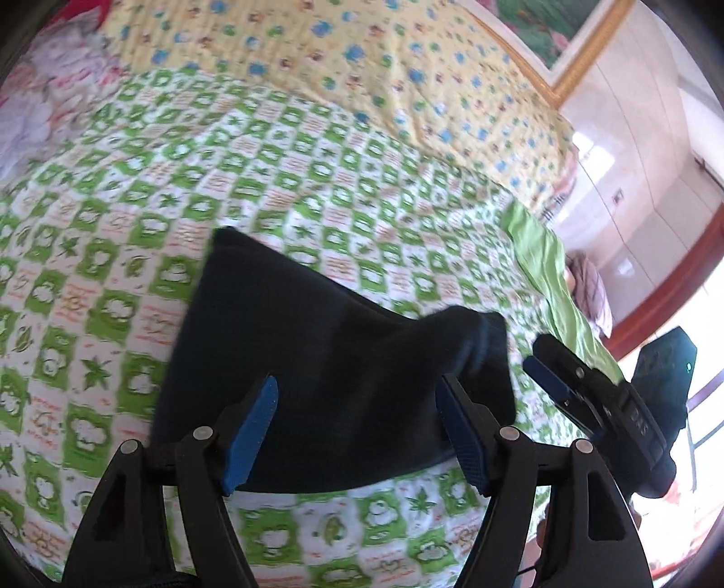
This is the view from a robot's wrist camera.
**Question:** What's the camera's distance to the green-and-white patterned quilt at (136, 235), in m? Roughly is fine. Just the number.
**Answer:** 0.20

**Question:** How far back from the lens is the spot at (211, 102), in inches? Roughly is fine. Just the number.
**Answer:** 13

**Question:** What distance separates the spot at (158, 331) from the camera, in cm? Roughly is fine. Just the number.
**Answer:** 17

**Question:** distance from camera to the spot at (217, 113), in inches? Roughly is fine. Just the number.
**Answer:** 13

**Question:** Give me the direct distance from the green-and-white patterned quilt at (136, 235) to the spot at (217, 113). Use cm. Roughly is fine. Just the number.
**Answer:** 27

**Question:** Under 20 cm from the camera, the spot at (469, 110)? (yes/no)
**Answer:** no

